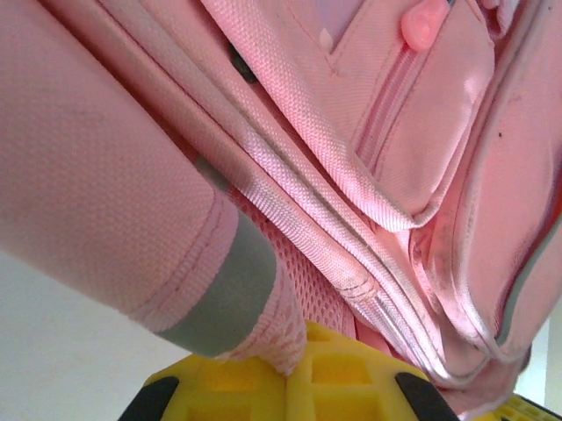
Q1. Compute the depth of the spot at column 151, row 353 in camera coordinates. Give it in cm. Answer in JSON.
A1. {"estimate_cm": 15.7}

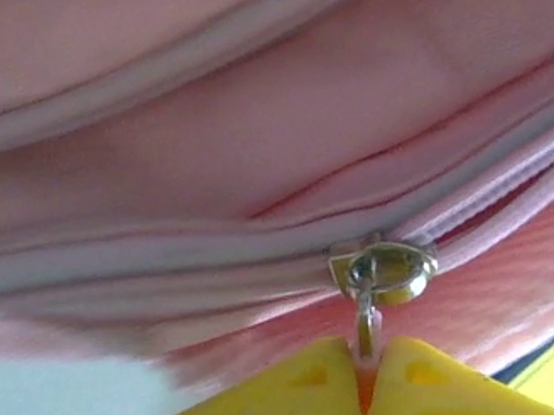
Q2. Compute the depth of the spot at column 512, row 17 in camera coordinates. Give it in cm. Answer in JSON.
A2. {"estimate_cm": 10.3}

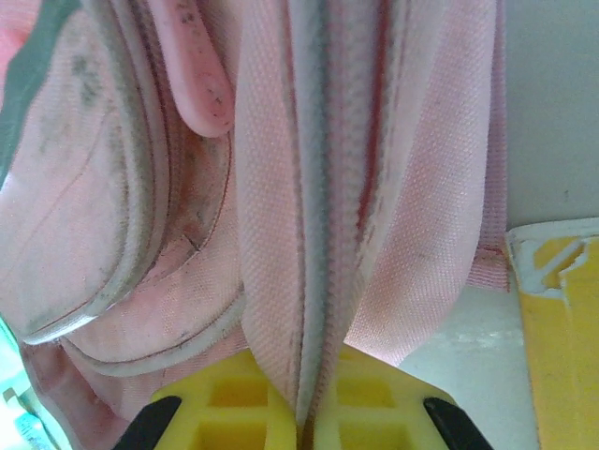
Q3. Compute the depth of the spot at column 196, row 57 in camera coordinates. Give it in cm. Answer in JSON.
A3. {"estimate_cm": 8.6}

